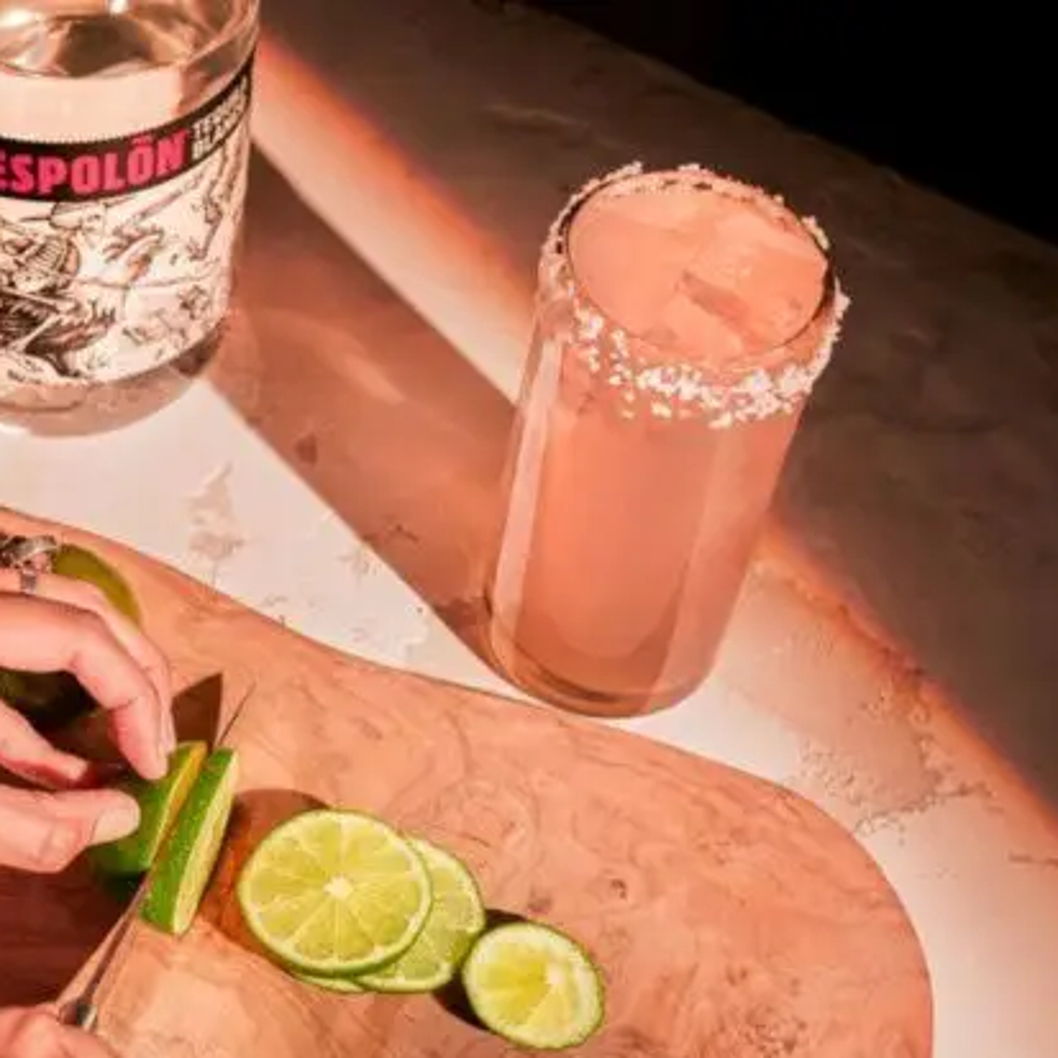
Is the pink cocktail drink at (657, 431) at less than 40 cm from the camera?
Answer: nope
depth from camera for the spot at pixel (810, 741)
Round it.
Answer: approximately 91 cm
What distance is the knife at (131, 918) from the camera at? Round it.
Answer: approximately 80 cm
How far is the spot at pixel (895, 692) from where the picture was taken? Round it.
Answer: approximately 92 cm
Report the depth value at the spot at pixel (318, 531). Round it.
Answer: approximately 96 cm
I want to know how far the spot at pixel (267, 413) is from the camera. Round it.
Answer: approximately 99 cm
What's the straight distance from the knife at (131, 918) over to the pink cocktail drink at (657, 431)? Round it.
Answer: approximately 18 cm
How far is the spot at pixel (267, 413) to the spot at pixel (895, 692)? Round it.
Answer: approximately 20 cm
